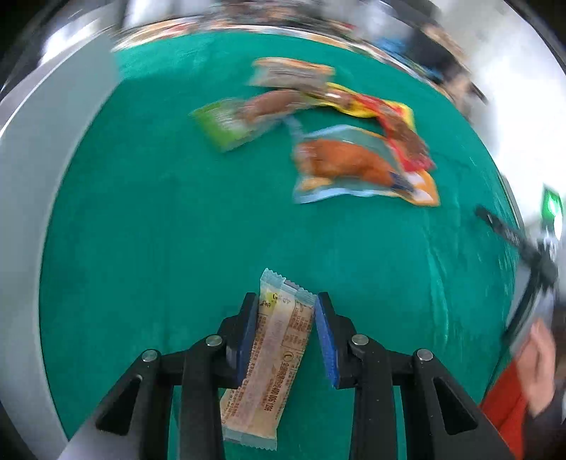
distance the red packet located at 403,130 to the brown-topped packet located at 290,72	0.15 metres.
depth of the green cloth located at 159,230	0.13 metres.
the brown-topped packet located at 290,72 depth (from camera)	0.20 metres.
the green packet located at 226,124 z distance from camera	0.16 metres.
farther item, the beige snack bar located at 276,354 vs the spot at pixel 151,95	The spot at pixel 151,95.
